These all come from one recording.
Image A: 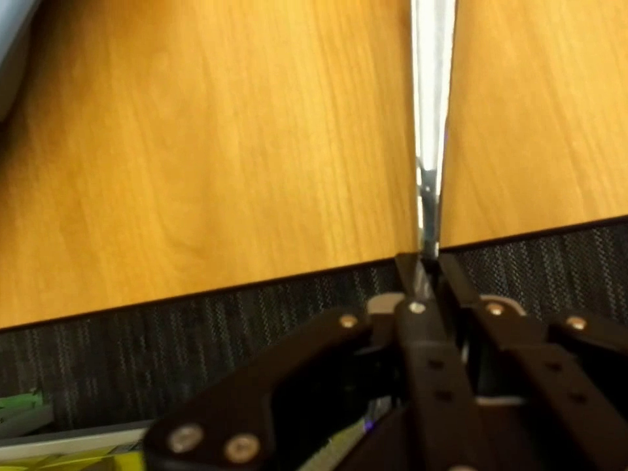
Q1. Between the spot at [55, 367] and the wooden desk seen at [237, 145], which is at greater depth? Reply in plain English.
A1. Out of the spot at [55, 367] and the wooden desk seen at [237, 145], the one further from the camera is the spot at [55, 367].

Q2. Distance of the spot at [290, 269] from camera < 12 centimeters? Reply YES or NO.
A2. NO

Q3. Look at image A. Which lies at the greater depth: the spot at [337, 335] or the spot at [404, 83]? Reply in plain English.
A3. Looking at the spot at [337, 335] and the spot at [404, 83], the one further back is the spot at [404, 83].

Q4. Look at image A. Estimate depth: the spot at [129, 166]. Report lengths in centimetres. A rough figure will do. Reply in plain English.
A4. The depth at the spot at [129, 166] is 21 centimeters.

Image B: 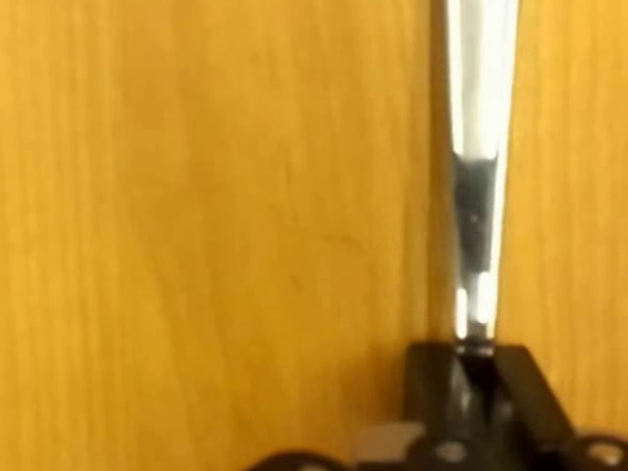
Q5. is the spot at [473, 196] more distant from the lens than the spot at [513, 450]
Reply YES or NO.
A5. YES

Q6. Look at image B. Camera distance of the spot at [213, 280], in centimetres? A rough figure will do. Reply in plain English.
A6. Looking through the camera, the spot at [213, 280] is about 17 centimeters away.

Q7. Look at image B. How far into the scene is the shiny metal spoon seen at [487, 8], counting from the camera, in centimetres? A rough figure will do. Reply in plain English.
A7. The shiny metal spoon seen at [487, 8] is at a depth of 16 centimeters.

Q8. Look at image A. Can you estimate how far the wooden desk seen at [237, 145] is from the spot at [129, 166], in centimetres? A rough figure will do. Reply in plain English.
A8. Taking depth into account, the spot at [129, 166] and the wooden desk seen at [237, 145] are 5 centimeters apart.

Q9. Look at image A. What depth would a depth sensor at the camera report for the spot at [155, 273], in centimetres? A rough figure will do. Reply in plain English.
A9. Seen from the camera, the spot at [155, 273] lies at a depth of 20 centimeters.

